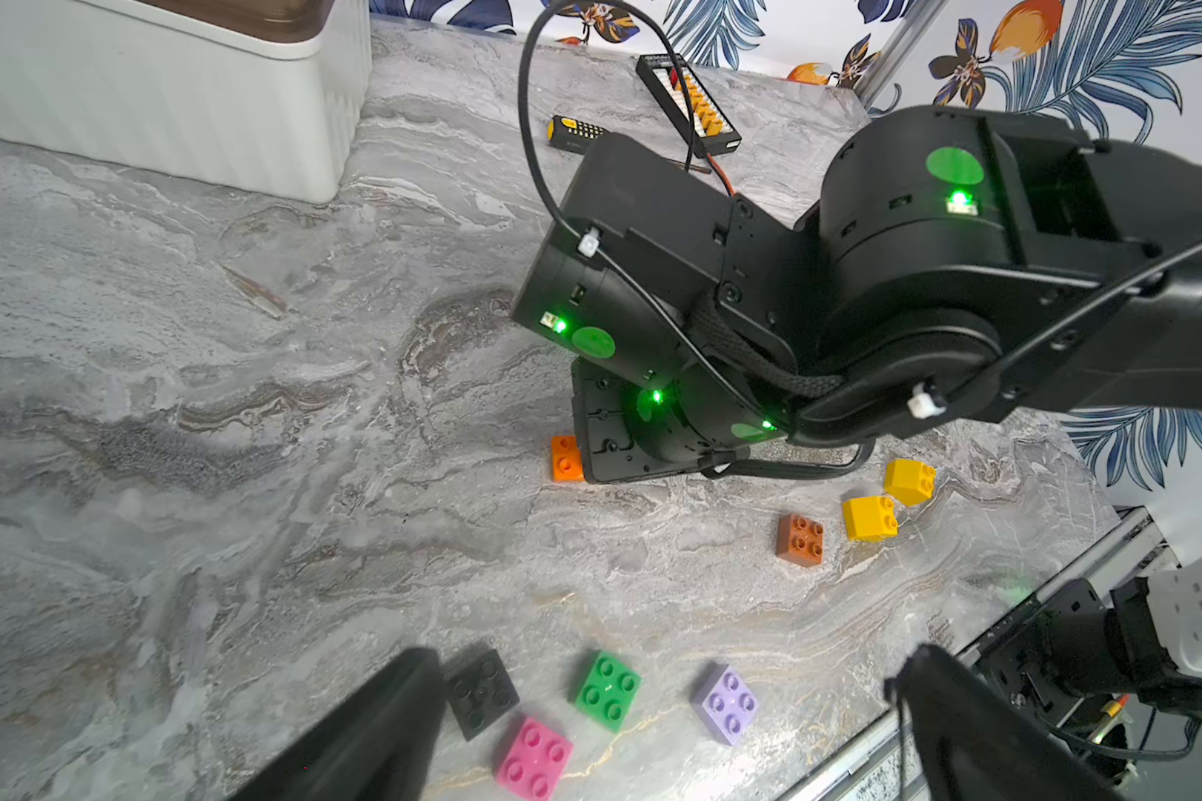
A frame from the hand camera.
What's the camera depth reading for the green brick @ (610, 685)?
A) 50.0 centimetres
B) 130.8 centimetres
C) 80.9 centimetres
D) 30.9 centimetres

D

Quick one: is the pink square brick @ (536, 762) under 1 centimetre wide?
A) Yes
B) No

B

depth of the pink square brick @ (536, 762)
A) 18.4 centimetres
B) 27.9 centimetres

B

